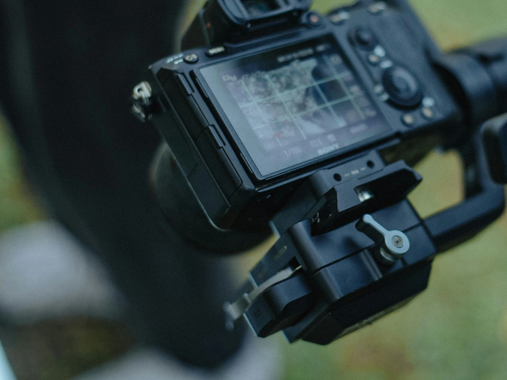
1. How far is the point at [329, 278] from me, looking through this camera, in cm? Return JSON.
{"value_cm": 39.2}
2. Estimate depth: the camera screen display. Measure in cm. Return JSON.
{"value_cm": 43.6}
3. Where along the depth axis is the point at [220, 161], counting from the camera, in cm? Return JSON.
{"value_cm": 40.7}
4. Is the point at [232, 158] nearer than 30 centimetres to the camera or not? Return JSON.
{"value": false}
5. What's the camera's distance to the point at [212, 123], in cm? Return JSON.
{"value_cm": 40.8}
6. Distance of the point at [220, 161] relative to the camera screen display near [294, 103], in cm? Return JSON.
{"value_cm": 4.7}
